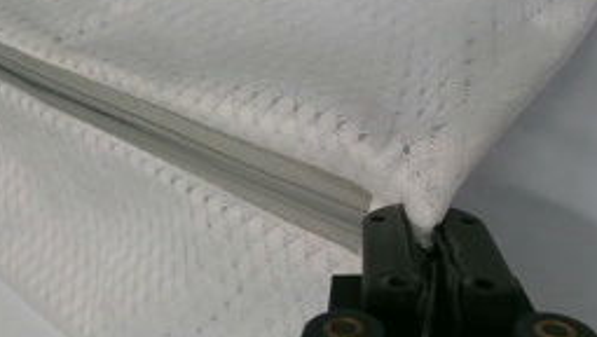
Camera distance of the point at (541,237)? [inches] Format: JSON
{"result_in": 4.4}
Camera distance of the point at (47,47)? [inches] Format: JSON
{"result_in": 8.2}
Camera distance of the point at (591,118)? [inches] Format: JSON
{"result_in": 4.5}
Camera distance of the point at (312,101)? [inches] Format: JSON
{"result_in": 5.0}
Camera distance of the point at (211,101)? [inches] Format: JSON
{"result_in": 5.9}
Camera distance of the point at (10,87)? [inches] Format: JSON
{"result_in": 8.9}
